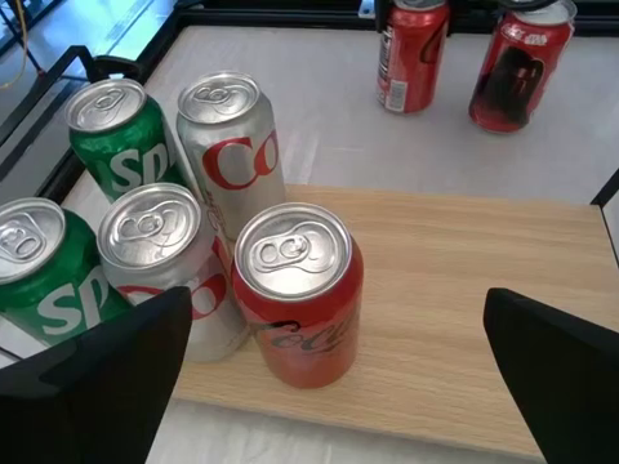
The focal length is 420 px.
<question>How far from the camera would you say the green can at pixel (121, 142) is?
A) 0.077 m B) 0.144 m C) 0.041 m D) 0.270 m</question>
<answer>D</answer>
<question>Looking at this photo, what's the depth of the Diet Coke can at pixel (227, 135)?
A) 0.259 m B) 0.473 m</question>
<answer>A</answer>
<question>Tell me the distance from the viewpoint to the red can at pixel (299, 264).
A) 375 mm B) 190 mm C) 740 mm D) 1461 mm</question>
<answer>B</answer>
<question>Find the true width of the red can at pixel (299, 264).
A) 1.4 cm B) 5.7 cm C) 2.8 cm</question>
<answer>B</answer>
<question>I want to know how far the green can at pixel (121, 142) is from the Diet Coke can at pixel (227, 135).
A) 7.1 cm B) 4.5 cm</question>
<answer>A</answer>
